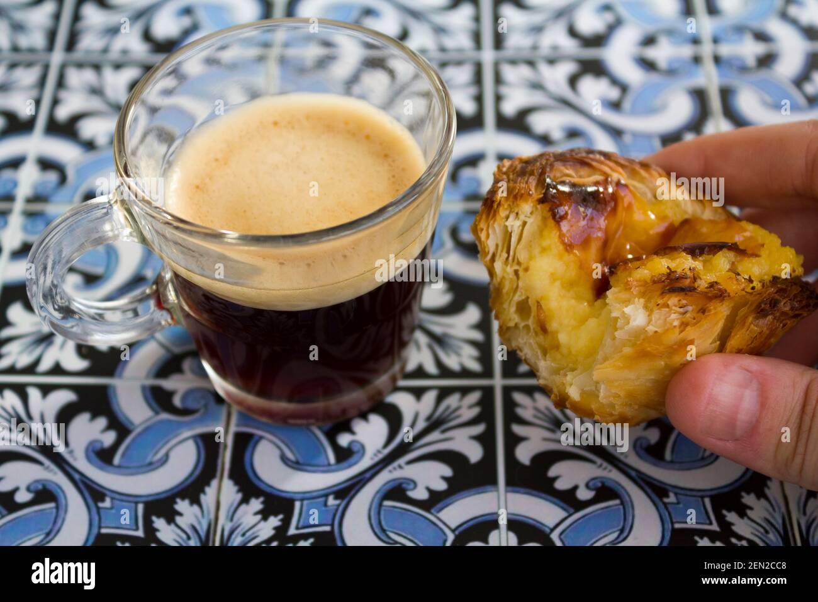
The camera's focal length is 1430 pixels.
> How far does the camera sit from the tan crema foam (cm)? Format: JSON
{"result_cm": 27.1}
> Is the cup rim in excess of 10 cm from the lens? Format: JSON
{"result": true}
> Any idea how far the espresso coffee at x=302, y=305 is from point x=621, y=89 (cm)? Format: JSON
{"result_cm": 12.9}
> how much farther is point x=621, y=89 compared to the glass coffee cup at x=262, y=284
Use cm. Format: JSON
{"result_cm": 9.9}
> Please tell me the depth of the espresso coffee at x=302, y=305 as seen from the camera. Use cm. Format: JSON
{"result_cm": 26.2}
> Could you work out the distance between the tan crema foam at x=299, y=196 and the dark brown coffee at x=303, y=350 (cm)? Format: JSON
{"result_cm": 2.9}
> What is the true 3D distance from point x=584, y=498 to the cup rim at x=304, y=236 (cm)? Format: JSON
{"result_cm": 8.4}
